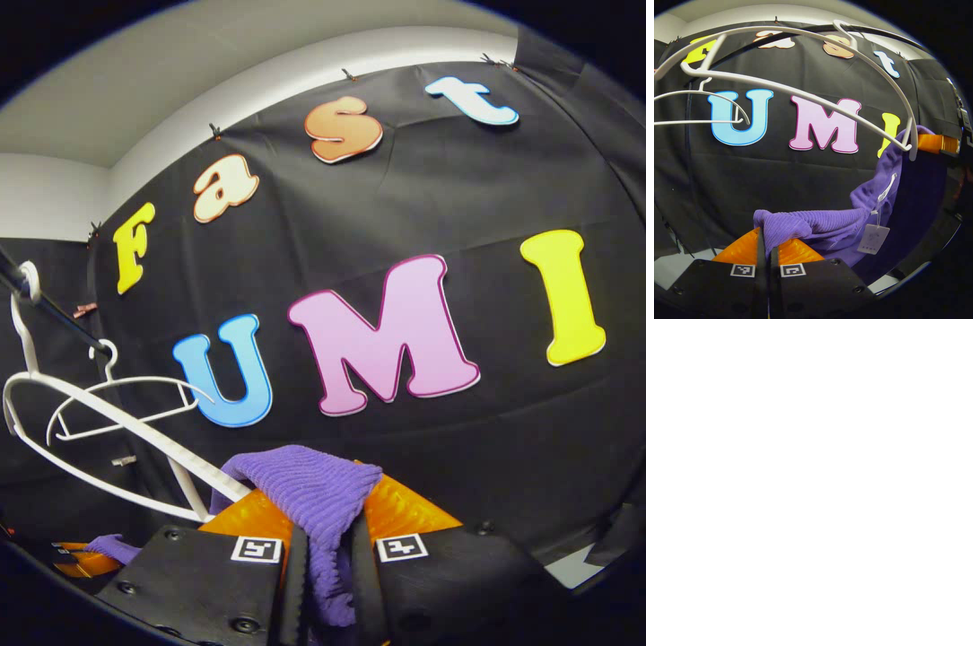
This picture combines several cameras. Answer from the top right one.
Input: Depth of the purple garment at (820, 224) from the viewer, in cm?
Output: Estimated at 14.1 centimeters.
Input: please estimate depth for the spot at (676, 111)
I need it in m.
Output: Close to 0.465 meters.
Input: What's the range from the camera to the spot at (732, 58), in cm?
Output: The spot at (732, 58) sits about 19.8 centimeters away.
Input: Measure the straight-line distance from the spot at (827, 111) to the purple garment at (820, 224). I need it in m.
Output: ~0.583 meters
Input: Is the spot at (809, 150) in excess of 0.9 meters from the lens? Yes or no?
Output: No.
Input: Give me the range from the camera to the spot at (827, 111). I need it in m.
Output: I'd say 0.622 meters.
